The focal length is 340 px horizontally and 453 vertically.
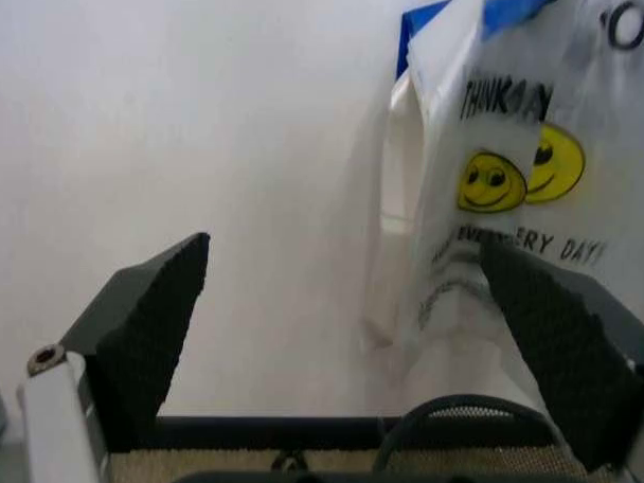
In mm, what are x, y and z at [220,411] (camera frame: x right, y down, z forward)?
(-162, 204, 538)

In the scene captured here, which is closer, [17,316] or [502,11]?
[502,11]

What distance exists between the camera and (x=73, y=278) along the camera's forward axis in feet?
1.495

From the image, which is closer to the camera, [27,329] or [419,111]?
[419,111]

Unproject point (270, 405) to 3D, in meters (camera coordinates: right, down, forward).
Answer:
(-0.083, 0.197, 0.542)

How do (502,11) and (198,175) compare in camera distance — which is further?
(198,175)

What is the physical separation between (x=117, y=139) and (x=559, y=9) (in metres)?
0.517

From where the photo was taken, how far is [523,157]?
42.8 centimetres

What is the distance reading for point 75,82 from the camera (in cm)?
38.8

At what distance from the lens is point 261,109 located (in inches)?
16.37

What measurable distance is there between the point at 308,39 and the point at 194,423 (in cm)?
45.8

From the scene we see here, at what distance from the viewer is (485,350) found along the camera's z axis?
0.543m

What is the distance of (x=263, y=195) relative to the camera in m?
0.446

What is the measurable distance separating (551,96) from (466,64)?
12.7cm

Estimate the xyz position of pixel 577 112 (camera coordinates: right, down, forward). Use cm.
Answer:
(28.9, -10.9, 38.9)

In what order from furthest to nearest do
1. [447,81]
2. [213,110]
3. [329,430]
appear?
[329,430], [213,110], [447,81]

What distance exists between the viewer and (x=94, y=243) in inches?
17.49

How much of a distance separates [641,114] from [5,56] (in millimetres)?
702

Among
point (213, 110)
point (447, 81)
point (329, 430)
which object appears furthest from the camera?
point (329, 430)

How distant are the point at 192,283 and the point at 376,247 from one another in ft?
1.275

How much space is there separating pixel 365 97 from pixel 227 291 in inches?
10.66

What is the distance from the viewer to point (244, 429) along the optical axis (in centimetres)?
54.5

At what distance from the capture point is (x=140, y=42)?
38.3 centimetres
